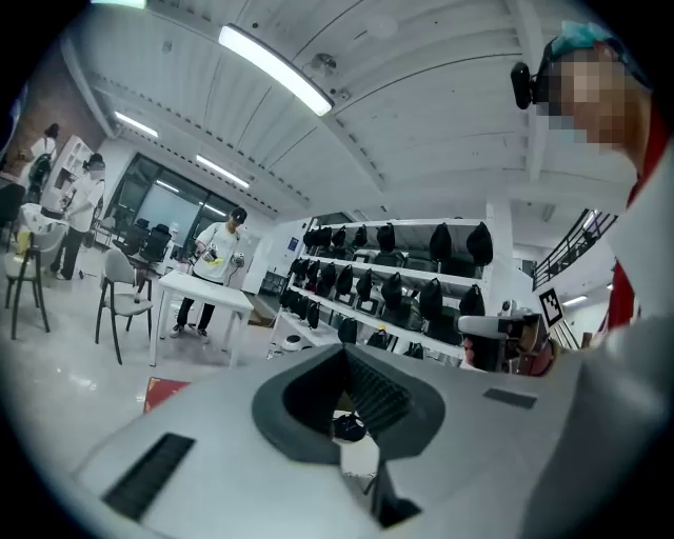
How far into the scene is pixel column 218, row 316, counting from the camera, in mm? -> It's about 2373 millimeters away.
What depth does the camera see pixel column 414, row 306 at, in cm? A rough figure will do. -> About 115 centimeters from the camera.
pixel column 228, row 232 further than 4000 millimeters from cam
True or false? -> False
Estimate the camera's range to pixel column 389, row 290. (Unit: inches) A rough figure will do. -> Somewhere near 42 inches.
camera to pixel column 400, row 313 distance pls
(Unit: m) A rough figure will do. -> Roughly 1.18 meters from the viewpoint.
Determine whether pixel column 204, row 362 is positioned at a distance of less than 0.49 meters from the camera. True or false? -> False
